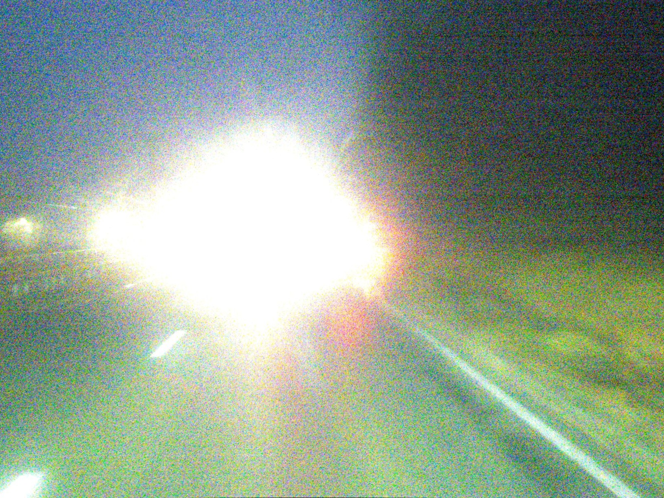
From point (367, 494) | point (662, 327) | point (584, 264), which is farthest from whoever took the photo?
point (584, 264)

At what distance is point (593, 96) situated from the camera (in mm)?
33163

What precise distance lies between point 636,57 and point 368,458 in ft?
81.9

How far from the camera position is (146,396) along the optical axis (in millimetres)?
12471

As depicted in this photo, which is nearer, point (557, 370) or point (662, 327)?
point (557, 370)

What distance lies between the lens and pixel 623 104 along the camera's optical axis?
102 ft

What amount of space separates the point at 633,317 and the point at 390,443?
8.44 m

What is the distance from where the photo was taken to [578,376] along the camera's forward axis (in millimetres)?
12711

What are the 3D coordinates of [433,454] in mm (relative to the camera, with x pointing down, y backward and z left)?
(1369, -9564, -680)

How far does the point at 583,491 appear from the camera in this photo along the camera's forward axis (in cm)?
827

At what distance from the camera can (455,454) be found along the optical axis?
9459 millimetres

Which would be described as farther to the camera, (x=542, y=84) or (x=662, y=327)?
(x=542, y=84)

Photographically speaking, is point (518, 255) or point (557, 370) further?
point (518, 255)

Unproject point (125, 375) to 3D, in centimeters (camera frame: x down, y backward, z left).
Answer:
(127, -1435, 208)

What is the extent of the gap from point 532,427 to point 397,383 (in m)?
2.77

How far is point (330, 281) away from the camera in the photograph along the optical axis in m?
29.7

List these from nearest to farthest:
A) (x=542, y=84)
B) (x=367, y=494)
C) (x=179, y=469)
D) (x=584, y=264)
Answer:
(x=367, y=494)
(x=179, y=469)
(x=584, y=264)
(x=542, y=84)

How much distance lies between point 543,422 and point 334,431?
186 centimetres

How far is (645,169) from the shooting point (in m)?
29.0

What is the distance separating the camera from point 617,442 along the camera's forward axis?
10037mm

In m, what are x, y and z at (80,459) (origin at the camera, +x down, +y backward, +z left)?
(1.35, -9.14, 1.62)

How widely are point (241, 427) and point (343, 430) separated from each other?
2.56ft

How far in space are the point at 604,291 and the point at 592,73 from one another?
1500cm
